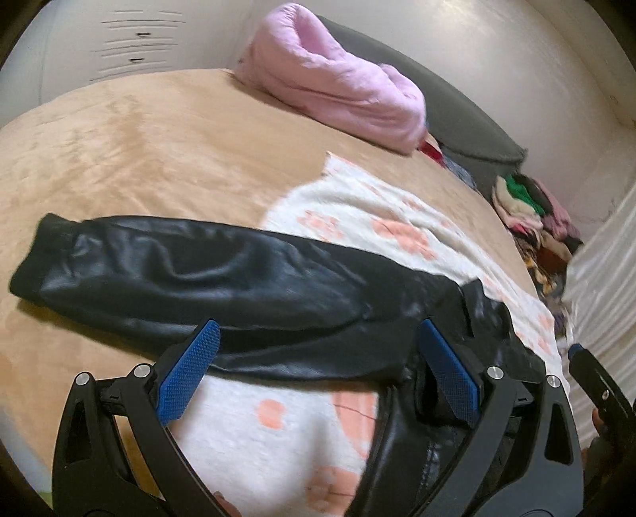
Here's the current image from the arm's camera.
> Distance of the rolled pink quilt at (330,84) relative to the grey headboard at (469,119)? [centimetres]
About 152.1 centimetres
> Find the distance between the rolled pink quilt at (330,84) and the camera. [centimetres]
About 67.5 centimetres
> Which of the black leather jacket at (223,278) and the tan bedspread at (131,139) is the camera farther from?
The tan bedspread
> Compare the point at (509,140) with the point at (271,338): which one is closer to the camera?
The point at (271,338)
